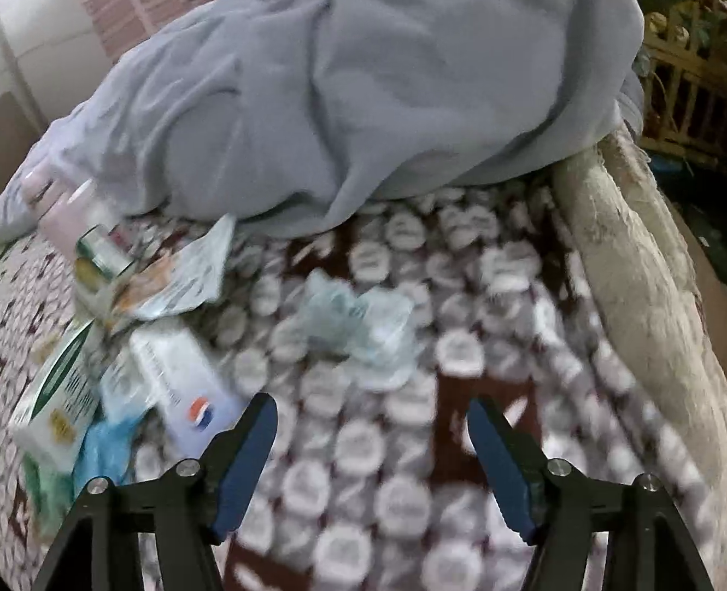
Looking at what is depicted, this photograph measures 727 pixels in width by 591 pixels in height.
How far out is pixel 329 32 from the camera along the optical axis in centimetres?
14.3

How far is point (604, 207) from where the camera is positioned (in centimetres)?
13.2

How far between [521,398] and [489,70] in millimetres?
162

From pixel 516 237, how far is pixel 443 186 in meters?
0.060

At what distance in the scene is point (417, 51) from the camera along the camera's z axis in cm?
13.2

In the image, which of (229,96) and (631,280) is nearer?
(631,280)

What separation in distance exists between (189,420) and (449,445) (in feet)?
0.456

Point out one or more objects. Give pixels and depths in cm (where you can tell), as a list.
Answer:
- wooden crib [693, 85]
- round logo [200, 413]: 16.2 cm
- carton [59, 402]
- grey quilt [365, 68]: 14.4 cm

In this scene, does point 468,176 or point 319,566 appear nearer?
point 319,566

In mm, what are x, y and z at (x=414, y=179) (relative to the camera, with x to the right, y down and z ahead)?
(29, -68, 186)

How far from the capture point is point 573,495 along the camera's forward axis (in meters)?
0.056

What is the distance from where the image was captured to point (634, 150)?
5.30 inches

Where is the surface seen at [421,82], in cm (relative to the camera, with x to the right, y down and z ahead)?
(2.8, -10.6, 14.1)

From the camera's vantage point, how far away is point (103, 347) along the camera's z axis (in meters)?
0.210

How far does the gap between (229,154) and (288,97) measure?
0.186 feet

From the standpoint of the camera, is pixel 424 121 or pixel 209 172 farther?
pixel 209 172

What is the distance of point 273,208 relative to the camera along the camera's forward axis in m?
0.232

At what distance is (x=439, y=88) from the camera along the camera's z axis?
14.1 centimetres
